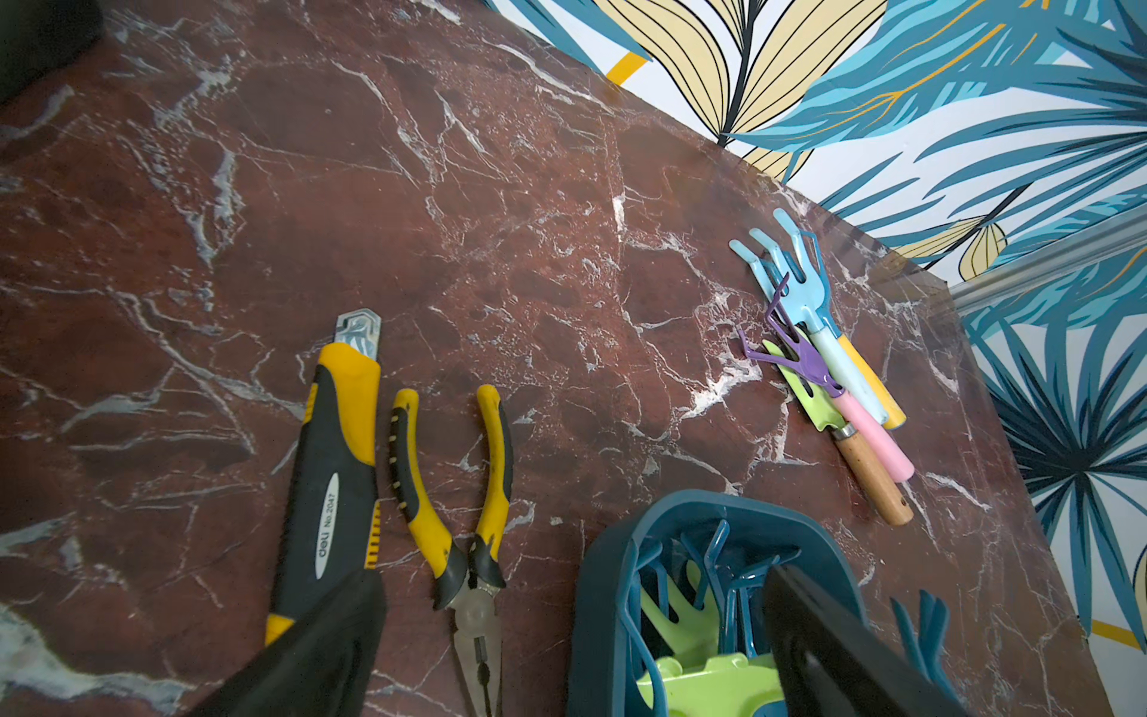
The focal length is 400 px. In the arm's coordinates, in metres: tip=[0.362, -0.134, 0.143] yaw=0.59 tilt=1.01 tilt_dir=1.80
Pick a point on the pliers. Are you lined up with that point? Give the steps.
Pliers: at (468, 578)
Going straight down, the gripper lands at: (452, 574)
Error right in the picture ≈ 0.008 m
Error up in the picture ≈ -0.002 m
Picture right, in the arm's axes = (cos(yaw), sin(yaw)) = (cos(0.59), sin(0.59)) = (0.831, 0.556)
Picture up, in the arm's axes = (-sin(yaw), cos(yaw)) = (-0.556, 0.831)
Move = error right × picture right + error up × picture up = 0.008 × (0.831, 0.556) + (-0.002) × (-0.556, 0.831) = (0.008, 0.003) m
Goal = tip + move = (0.362, -0.134) + (0.008, 0.003) = (0.370, -0.131) m
Length of the move = √(0.008² + 0.003²) = 0.009 m
Lined up (within 0.02 m)? 0.009 < 0.02, so yes
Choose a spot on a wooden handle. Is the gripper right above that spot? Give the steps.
Wooden handle: at (874, 479)
Going straight down, the gripper lands at: (452, 574)
Error right in the picture ≈ 0.359 m
Error up in the picture ≈ 0.067 m
Picture right, in the arm's axes = (cos(yaw), sin(yaw)) = (cos(0.59), sin(0.59)) = (0.831, 0.556)
Picture up, in the arm's axes = (-sin(yaw), cos(yaw)) = (-0.556, 0.831)
Move = error right × picture right + error up × picture up = 0.359 × (0.831, 0.556) + 0.067 × (-0.556, 0.831) = (0.261, 0.255) m
Goal = tip + move = (0.362, -0.134) + (0.261, 0.255) = (0.623, 0.121) m
Length of the move = √(0.261² + 0.255²) = 0.365 m
Lined up (within 0.02 m)? 0.365 ≥ 0.02, so no
